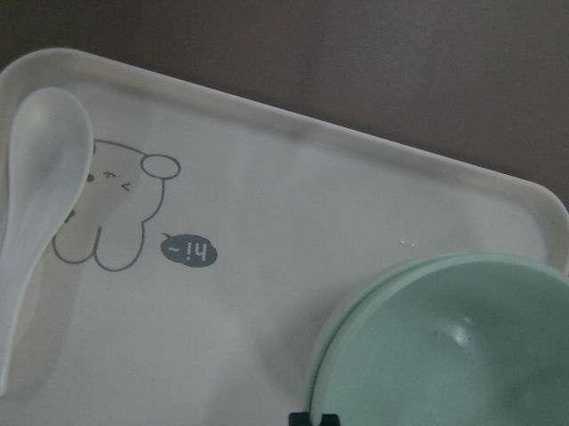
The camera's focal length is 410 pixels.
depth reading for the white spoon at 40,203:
7.5 inches.
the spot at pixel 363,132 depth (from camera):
8.8 inches.
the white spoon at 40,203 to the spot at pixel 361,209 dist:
6.2 inches.
